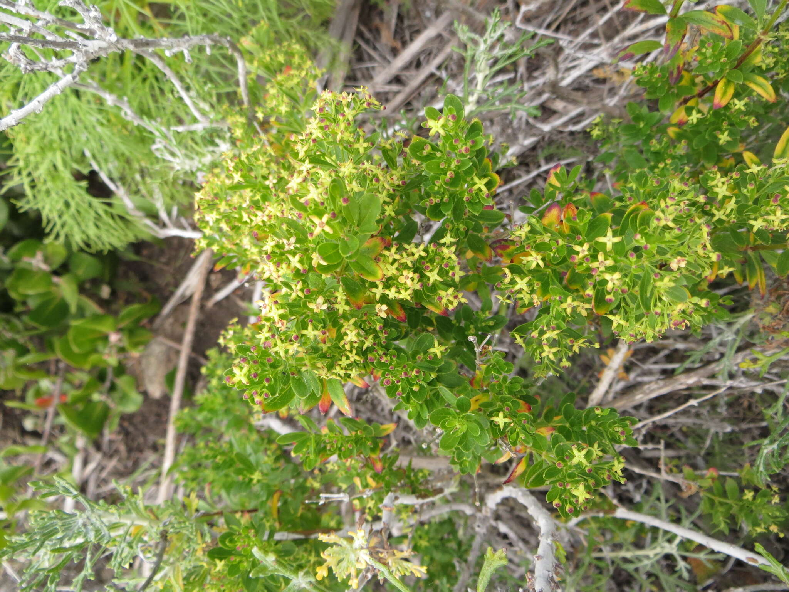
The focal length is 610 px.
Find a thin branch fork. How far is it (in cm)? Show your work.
Pixel: (685, 534)
Opposite edges: (573, 520), (768, 563)
Size in pixels = sqrt((768 - 573)^2 + (563 - 520)^2) = 200 px
Physical size ≈ 8.5 cm
Distance = focal length * physical size / size in pixels = 610 * 8.5 / 200 = 25.9 cm
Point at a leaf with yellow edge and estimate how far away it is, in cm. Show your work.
Pixel: (709, 22)
Opposite edges: (685, 12), (733, 34)
Size in pixels = sqrt((733 - 685)^2 + (34 - 12)^2) = 53 px
Physical size ≈ 2.0 cm
Distance = focal length * physical size / size in pixels = 610 * 2.0 / 53 = 23.0 cm
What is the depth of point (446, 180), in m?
0.21
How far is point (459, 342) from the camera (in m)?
0.24
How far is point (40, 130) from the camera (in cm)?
35.4
